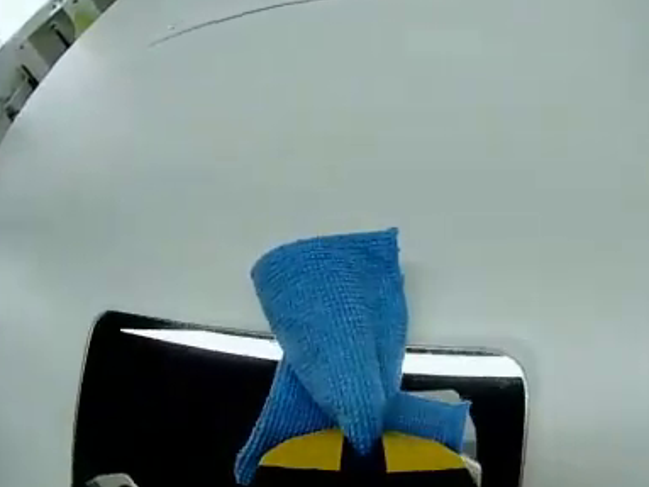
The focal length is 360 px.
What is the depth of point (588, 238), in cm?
14.4
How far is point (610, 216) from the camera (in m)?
0.14
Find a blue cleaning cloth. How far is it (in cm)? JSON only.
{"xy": [332, 301], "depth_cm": 11.1}
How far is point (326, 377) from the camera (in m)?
0.10
